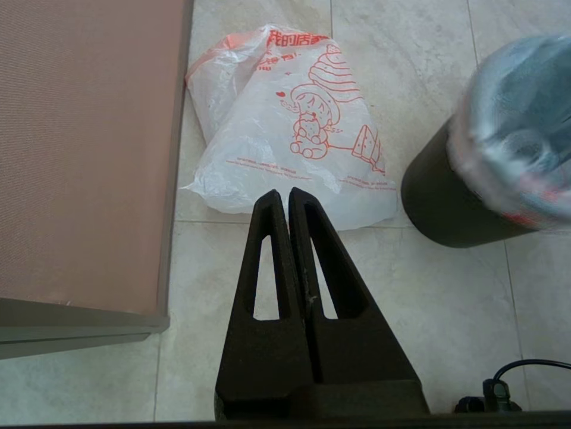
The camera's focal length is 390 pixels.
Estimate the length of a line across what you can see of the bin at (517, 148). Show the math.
Real span ≈ 25.0 cm
Edges: (517, 42), (517, 235)
Apparent span = 235 - 42 = 193 px
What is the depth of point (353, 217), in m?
0.640
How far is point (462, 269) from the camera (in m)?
0.696
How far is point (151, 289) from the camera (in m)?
0.564
